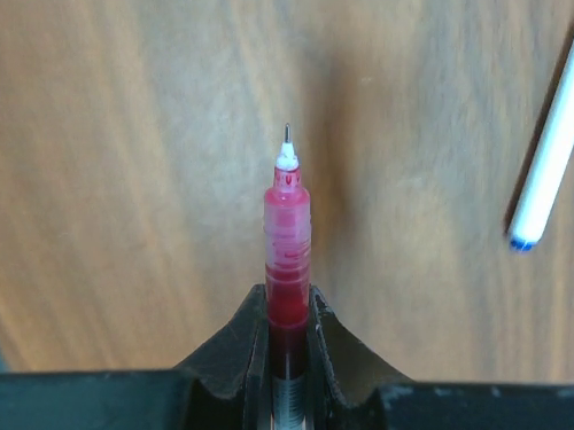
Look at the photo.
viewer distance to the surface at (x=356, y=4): 13.4 cm.
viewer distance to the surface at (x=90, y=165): 16.1 cm.
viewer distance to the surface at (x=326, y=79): 14.3 cm.
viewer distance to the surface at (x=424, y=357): 18.2 cm.
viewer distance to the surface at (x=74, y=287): 18.3 cm.
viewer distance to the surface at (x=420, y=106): 14.3 cm.
